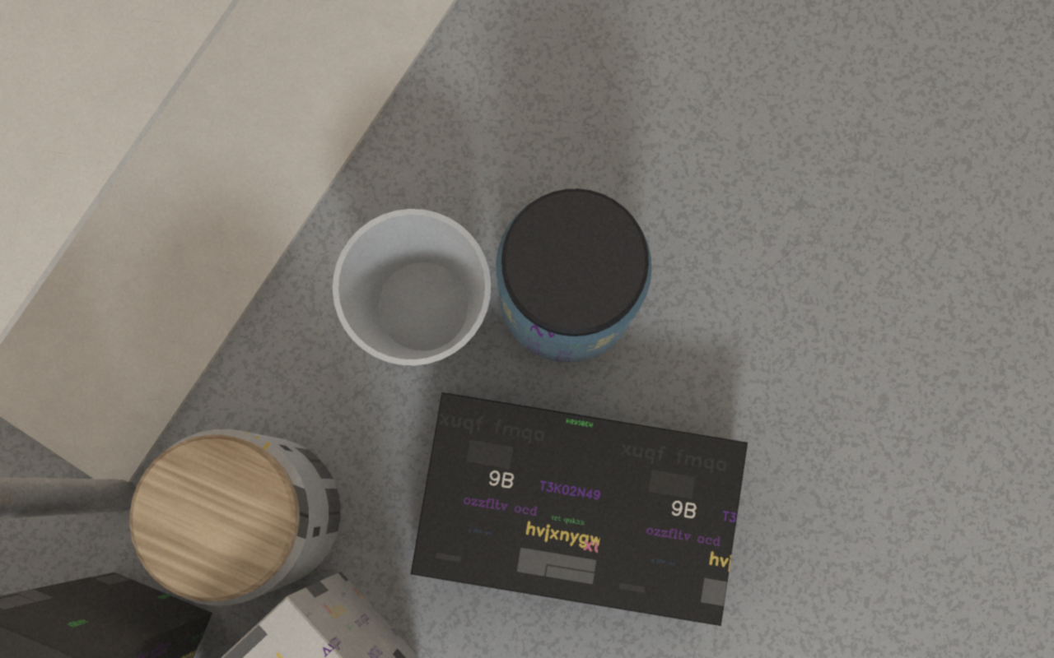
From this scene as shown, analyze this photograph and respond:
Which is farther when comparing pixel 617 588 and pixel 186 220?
pixel 186 220

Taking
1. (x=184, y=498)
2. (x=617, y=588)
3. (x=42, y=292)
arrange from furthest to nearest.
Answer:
(x=42, y=292) → (x=617, y=588) → (x=184, y=498)

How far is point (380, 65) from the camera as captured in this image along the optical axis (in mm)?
792

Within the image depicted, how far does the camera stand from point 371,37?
31.24 inches

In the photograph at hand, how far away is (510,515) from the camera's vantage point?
71.2cm

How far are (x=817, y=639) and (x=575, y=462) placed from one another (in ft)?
0.575

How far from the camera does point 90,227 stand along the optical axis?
2.562ft

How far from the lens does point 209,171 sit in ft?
2.574

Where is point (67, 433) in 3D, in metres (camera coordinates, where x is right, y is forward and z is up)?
(-0.256, 0.768, -0.058)

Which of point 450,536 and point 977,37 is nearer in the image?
point 450,536

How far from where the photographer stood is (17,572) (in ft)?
2.509

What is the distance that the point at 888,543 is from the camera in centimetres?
76.7

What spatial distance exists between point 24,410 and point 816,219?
0.459m

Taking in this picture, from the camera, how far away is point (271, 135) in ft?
2.582

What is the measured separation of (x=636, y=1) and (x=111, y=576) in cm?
43.9

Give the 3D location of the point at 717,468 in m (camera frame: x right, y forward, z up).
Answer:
(0.099, 0.715, -0.072)

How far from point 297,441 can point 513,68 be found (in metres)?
0.247

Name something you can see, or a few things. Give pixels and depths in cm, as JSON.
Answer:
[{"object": "box", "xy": [580, 508], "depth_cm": 71.3}, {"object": "cup", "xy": [412, 287], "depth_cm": 77.9}]
